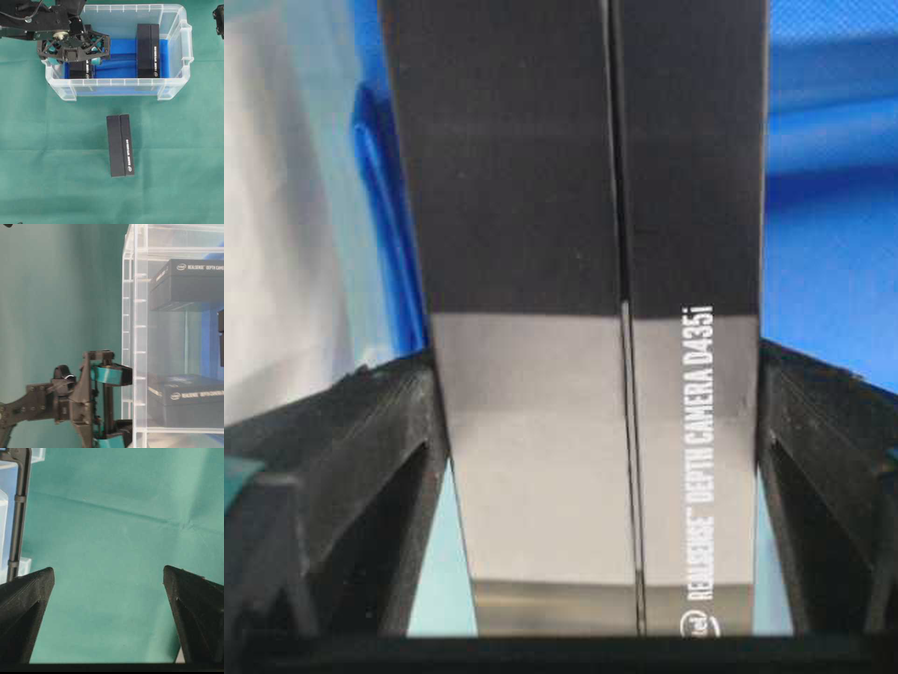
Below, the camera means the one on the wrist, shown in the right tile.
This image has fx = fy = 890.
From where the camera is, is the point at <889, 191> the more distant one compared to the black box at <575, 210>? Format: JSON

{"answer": true}

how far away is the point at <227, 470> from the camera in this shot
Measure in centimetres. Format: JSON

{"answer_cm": 10.1}

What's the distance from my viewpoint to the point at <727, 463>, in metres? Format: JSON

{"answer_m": 0.155}

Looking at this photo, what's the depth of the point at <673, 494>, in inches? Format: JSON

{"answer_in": 6.2}

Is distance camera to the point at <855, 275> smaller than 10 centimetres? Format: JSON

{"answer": false}

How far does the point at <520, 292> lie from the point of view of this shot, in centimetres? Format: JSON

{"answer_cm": 14.5}

